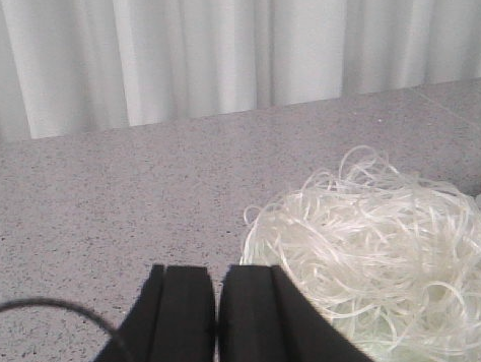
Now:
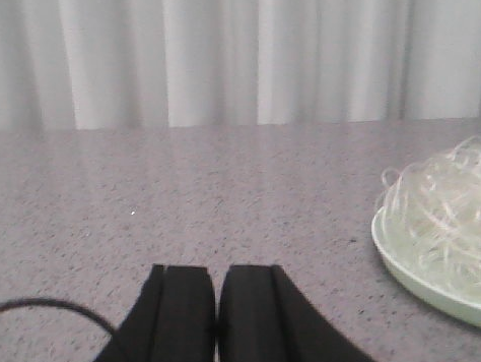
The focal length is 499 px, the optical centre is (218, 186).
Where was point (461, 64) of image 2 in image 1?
[320, 51]
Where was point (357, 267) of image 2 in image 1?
hidden
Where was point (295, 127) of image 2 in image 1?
[167, 126]
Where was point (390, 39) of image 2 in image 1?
[251, 29]
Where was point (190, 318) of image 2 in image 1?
on the gripper
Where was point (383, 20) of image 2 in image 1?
[242, 12]
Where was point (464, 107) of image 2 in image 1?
[326, 91]
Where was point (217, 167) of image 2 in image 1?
[83, 190]
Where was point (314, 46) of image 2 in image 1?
[177, 39]
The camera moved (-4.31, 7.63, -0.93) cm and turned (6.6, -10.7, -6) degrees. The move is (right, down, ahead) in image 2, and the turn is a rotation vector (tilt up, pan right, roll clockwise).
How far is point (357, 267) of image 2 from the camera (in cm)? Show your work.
In image 1: hidden, so can't triangulate
Depth by eye ≈ 34.9 cm
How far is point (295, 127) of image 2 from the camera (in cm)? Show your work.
In image 1: (167, 126)
Lens distortion: small
With the camera's turn undone = (167, 126) rotated by (-6.6, 10.7, 6) degrees = (264, 184)
Shift in y = 184 - 127 = 57 px
Pixels from centre = 184 - 186 = -2 px
Depth = (focal length · move down - pixels from centre · move ahead) / shift = (499 · 7.63 - (-2) · (-0.93)) / 57 = (3807.37 - 1.86) / 57 = 3805.51 / 57 = 66.8 cm
